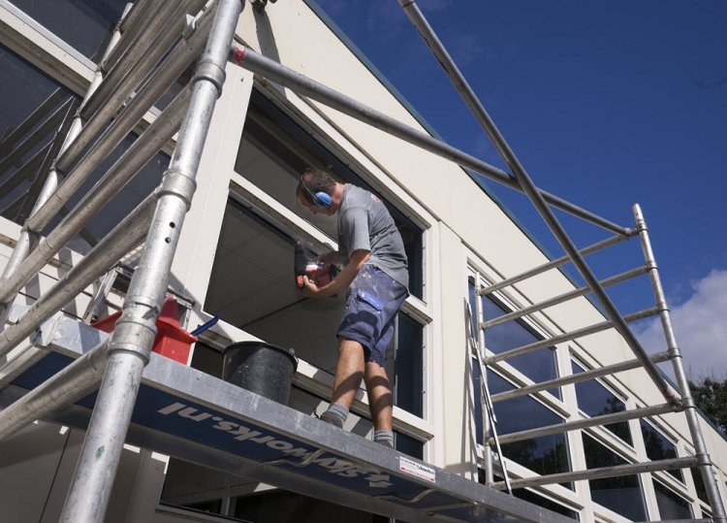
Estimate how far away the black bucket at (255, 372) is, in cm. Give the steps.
Edges: (223, 354), (293, 380)
Physical size: about 29.6 cm
Apparent size = sqrt((293 - 223)^2 + (380 - 354)^2) = 75 px
Focal length: about 580 px
Depth = focal length * physical size / apparent size = 580 * 29.6 / 75 = 228.9 cm
